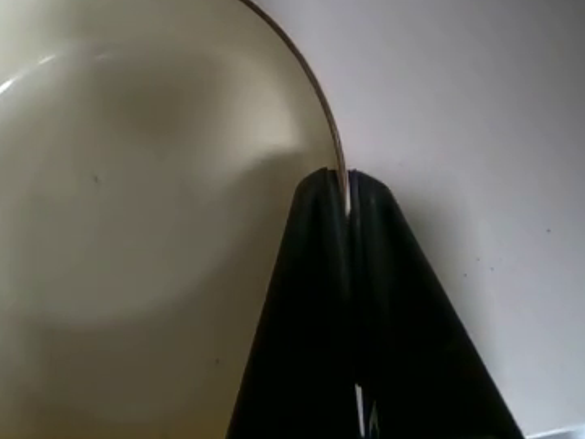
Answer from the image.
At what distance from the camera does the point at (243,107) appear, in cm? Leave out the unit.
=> 14.9
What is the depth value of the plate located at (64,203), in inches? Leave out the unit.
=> 6.4
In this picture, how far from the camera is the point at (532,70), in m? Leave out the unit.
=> 0.141
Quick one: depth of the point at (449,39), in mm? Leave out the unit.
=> 147
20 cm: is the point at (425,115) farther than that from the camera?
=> No
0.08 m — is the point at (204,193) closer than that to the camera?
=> No
